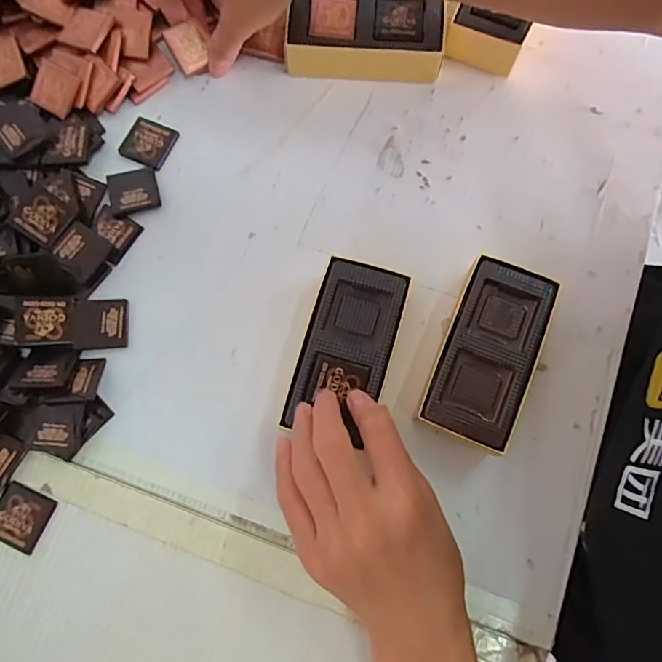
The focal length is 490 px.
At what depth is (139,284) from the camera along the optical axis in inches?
13.54

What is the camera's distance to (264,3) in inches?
12.25

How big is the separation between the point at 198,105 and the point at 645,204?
33.9 cm

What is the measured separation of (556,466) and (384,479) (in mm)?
140

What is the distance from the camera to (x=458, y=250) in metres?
0.34

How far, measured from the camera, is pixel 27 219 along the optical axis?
33.5 centimetres

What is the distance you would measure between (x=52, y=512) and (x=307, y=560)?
0.577ft

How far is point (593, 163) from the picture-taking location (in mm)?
362

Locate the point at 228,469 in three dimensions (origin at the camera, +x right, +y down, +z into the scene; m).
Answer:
(-0.066, 0.089, 0.317)

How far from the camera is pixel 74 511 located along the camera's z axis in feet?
1.02

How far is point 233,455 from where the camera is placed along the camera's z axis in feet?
1.05

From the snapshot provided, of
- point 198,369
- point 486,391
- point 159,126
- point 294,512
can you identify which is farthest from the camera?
point 159,126

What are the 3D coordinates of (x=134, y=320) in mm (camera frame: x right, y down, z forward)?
(-135, -7, 339)

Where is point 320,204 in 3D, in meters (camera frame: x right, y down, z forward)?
(-0.008, -0.091, 0.355)

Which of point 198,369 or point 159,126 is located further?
point 159,126

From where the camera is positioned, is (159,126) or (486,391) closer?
(486,391)

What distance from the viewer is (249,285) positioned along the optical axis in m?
0.35

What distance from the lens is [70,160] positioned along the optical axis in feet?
1.16

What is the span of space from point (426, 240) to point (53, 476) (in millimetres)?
294

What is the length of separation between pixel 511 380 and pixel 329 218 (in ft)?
0.54

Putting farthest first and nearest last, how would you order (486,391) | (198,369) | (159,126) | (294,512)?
(159,126) > (198,369) > (486,391) > (294,512)

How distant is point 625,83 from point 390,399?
0.996 ft

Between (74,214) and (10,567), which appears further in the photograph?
(74,214)
